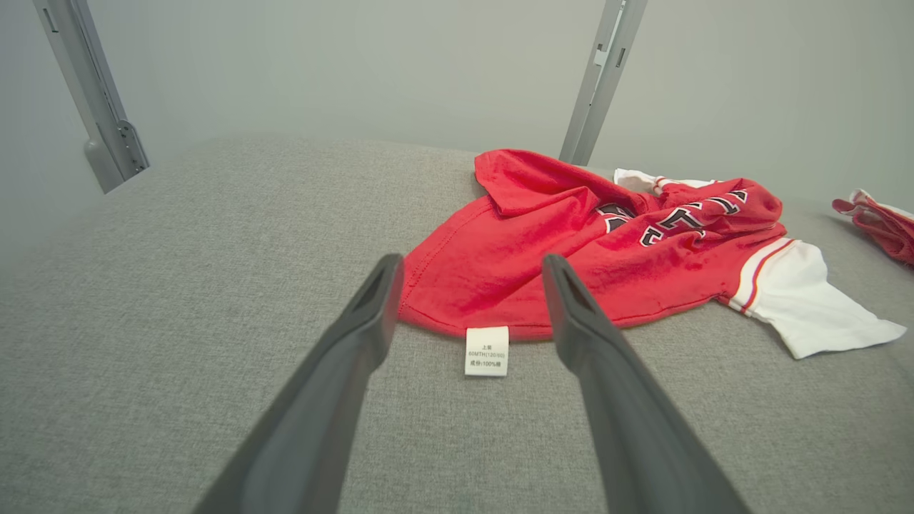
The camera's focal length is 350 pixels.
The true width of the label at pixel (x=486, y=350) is 2.6cm.
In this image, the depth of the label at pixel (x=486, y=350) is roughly 20.4cm.
